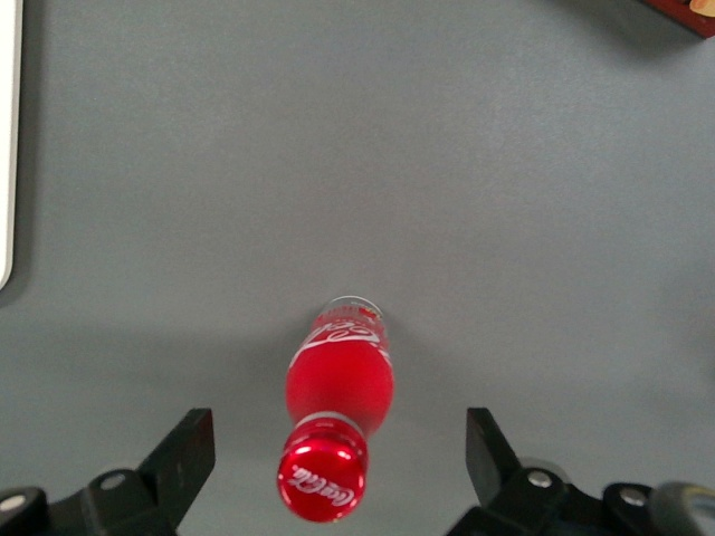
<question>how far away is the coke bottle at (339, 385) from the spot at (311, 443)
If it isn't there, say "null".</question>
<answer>0.052m</answer>
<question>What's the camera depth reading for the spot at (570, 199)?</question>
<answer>0.308m</answer>
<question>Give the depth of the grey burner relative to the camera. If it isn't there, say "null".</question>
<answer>null</answer>
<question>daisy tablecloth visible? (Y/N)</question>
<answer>N</answer>
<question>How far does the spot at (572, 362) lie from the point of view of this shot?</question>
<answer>0.320m</answer>
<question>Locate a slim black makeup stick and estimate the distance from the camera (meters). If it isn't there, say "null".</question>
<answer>null</answer>
